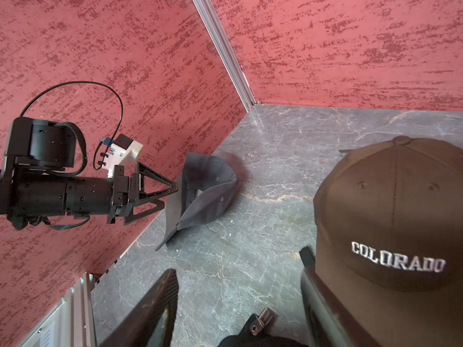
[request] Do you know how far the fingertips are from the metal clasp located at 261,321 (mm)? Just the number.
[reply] 242
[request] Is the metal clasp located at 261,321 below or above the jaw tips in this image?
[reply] below
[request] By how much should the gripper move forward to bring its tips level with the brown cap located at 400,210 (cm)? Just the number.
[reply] 9.0
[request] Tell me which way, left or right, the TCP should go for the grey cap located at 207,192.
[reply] left
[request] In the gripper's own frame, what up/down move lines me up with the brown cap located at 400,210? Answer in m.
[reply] 0.028 down
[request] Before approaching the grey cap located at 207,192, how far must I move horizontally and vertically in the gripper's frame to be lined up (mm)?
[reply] 69 left, 125 down
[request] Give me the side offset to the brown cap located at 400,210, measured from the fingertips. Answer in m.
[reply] 0.149 right
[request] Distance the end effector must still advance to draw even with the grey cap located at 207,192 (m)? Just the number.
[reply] 0.269
